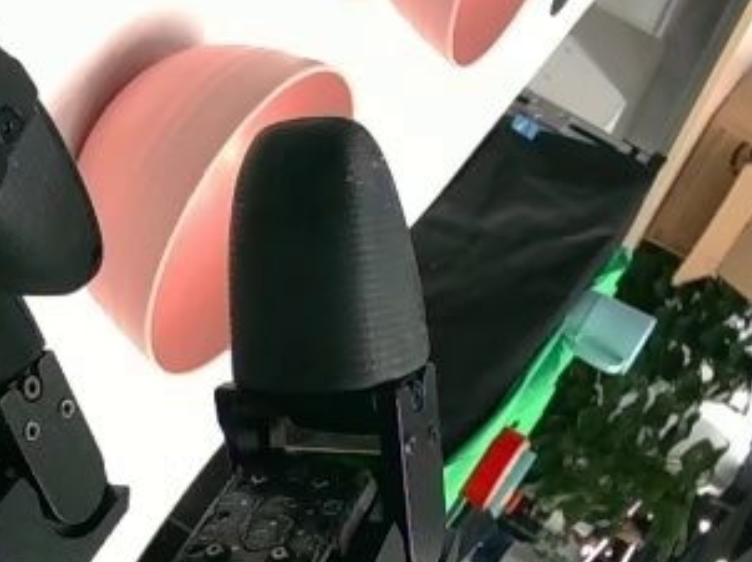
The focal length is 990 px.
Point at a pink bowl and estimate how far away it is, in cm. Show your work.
Position in the image: (165, 147)
Edge pixels: (114, 323), (258, 50)
Size in pixels = sqrt((258 - 114)**2 + (323 - 50)**2) = 309 px
True size ~ 10.4 cm
Distance = focal length * true size / size in pixels = 990 * 10.4 / 309 = 33.3 cm
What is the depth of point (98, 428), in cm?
46.7
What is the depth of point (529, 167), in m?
1.208
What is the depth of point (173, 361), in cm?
36.6
